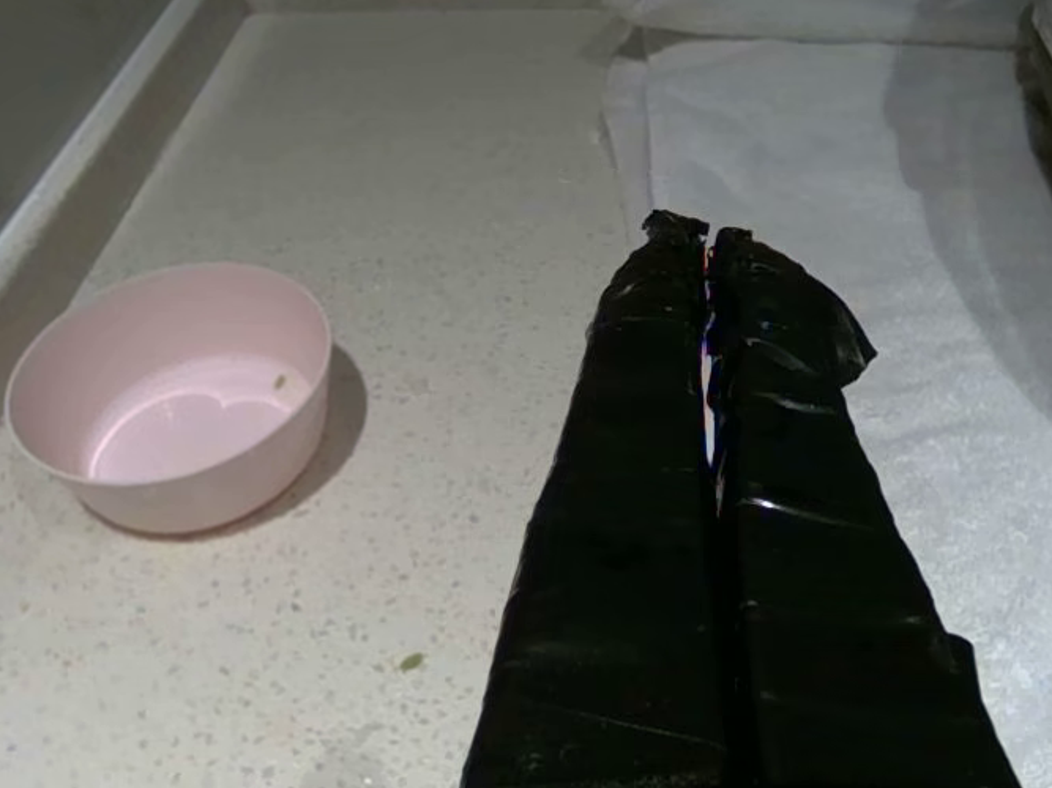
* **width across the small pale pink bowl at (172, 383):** 113 mm
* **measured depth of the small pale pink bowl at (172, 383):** 425 mm
